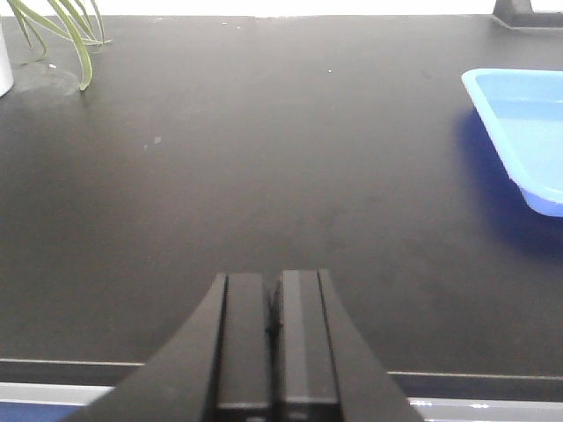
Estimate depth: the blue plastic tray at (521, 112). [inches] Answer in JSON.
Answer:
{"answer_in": 18.5}
